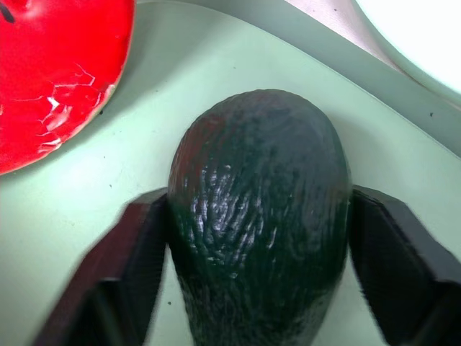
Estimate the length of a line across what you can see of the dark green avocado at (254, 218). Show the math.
True span ≈ 4.7 cm
Endpoints: (173, 218), (348, 218)
Apparent span = 348 − 173 = 175 px
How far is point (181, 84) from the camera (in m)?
0.12
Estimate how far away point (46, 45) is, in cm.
9.5
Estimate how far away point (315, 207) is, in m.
0.07
